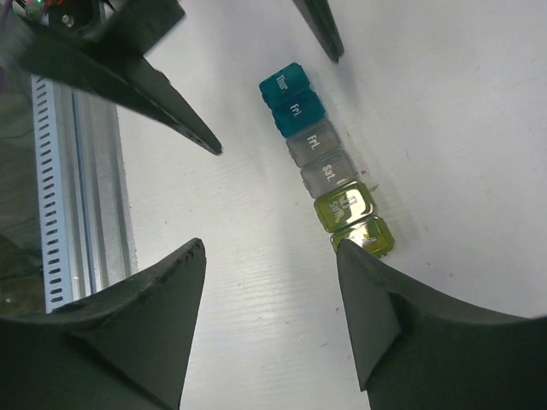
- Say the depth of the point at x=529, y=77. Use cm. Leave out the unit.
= 24
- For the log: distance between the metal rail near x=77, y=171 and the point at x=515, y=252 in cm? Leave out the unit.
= 42
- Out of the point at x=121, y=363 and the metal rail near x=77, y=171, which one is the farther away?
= metal rail near x=77, y=171
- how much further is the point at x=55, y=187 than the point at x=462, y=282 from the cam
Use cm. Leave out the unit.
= 14
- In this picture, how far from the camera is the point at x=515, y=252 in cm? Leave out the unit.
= 23
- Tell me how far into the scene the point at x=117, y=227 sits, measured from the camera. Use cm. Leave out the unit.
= 35
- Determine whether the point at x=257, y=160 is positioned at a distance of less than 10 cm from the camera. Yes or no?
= no
